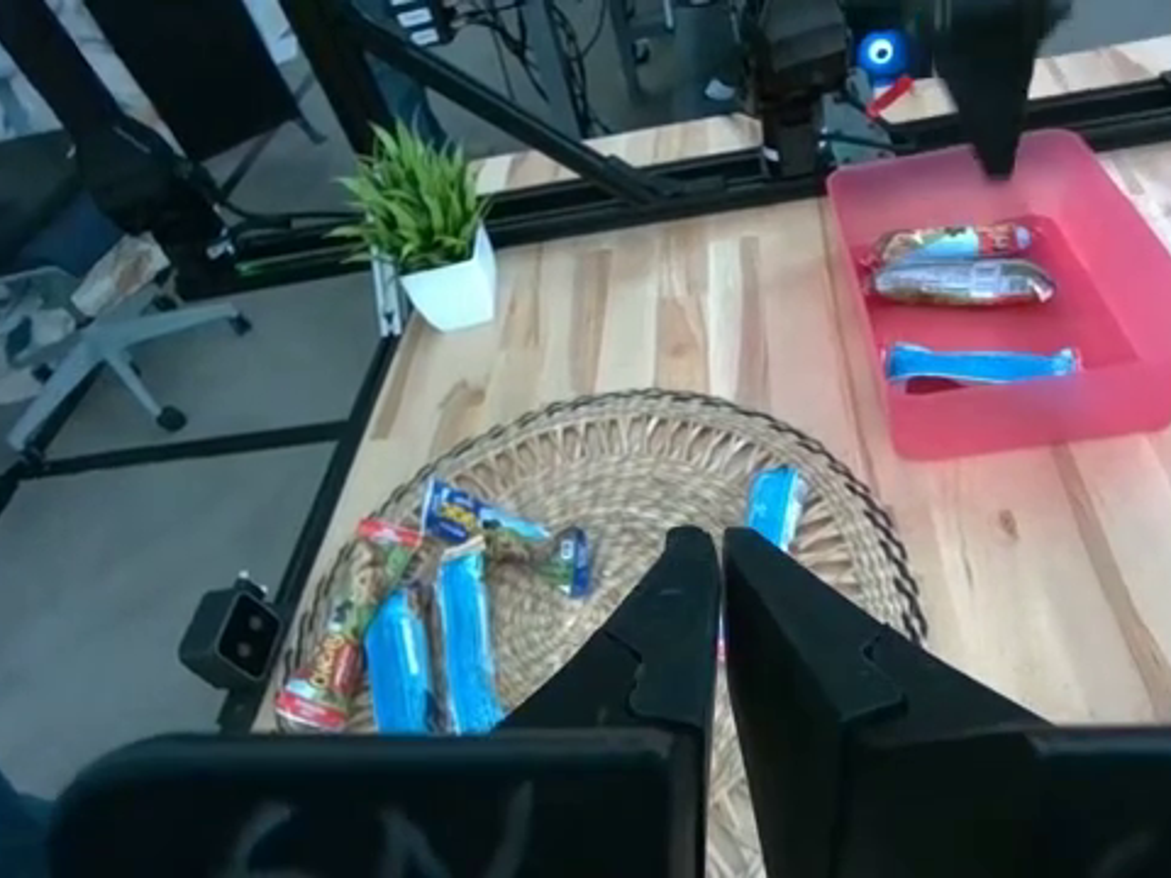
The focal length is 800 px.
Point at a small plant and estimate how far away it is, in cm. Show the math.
Location: (420, 203)
Opposite edges: (341, 185), (481, 218)
Size in pixels = √((481 - 341)² + (218 - 185)²) = 144 px
Actual size ≈ 10.7 cm
Distance from the camera = focal length · actual size / size in pixels = 800 · 10.7 / 144 = 59.4 cm
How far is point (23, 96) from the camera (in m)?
2.011
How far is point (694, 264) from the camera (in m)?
0.678
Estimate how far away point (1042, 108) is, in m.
0.703
